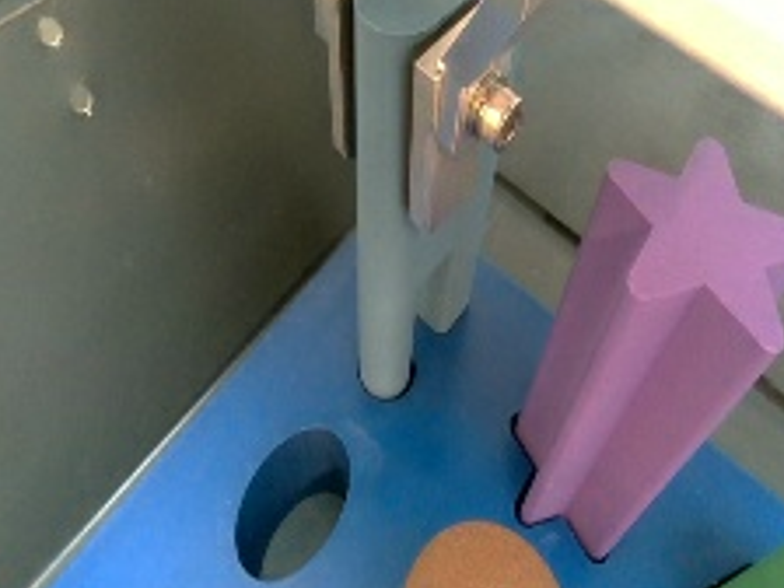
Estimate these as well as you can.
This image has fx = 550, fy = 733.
what depth is the purple star peg located at (670, 313) at
Tell me briefly.
11.8 cm or so.
check: width of the purple star peg located at (670, 313) < 2 cm? Yes or no?
no
